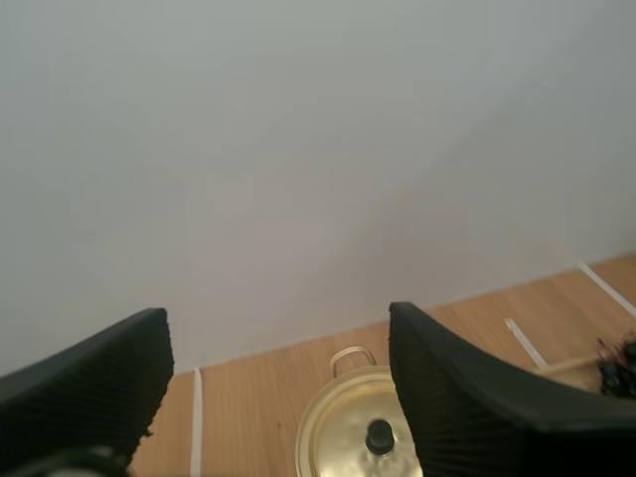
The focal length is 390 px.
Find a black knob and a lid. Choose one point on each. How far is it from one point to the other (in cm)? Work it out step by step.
Black knob: at (381, 441), depth ≈ 35.1 cm
Lid: at (354, 434), depth ≈ 38.4 cm
Offset in the image plane ≈ 2.4 cm
Depth offset = 38.4 − 35.1 = 3.3 cm
Distance = √(offset in the image plane² + depth offset²) = √(2.4² + 3.3²) = 4.1 cm
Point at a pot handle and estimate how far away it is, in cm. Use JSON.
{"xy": [345, 352], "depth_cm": 54.8}
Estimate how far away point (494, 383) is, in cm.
6.7
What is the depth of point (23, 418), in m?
0.064
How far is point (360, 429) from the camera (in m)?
0.386
